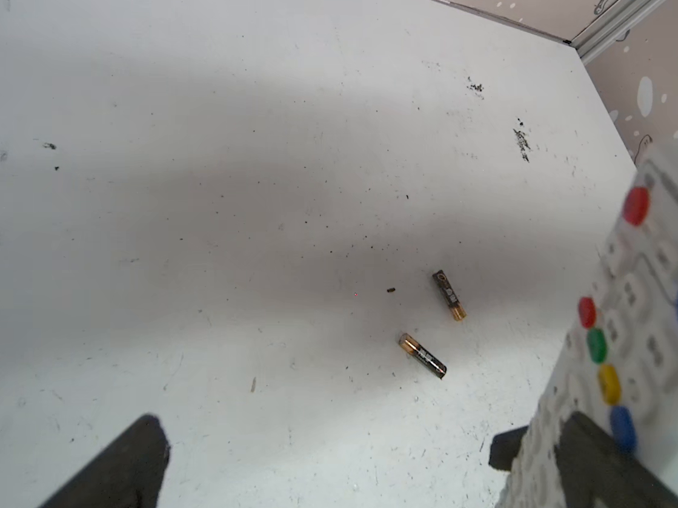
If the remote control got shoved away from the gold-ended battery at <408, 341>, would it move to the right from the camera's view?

yes

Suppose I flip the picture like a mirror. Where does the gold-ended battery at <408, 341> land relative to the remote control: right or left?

right

